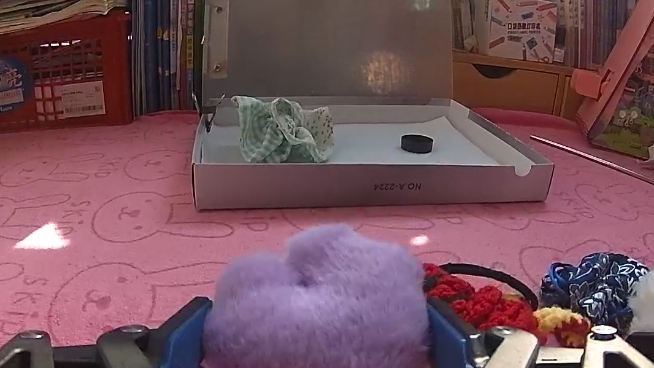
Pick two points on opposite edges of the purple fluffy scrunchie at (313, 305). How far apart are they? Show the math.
Actual span ≈ 6.3 cm
Edges: (202, 336), (427, 320)
Span in the image = √((427 - 202)² + (336 - 320)²) = 226 px
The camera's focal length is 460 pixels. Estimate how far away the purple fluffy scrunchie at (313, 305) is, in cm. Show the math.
Distance = focal length · actual span / span in the image = 460 · 6.3 / 226 = 12.8 cm
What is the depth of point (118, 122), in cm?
52.9
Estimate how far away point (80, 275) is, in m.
0.243
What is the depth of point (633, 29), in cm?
49.9
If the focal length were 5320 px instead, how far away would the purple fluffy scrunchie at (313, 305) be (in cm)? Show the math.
Distance = focal length · actual span / span in the image = 5320 · 6.3 / 226 = 148.3 cm
